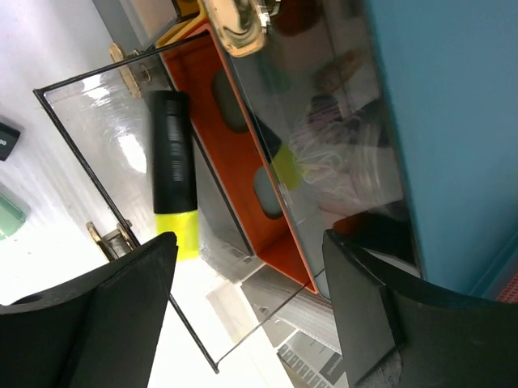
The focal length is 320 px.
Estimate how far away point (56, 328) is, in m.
0.062
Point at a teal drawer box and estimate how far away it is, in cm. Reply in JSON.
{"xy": [453, 121], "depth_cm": 11.1}
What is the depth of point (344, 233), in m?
0.150
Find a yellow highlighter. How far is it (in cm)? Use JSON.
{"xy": [174, 194], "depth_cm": 19.1}
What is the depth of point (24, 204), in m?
0.236
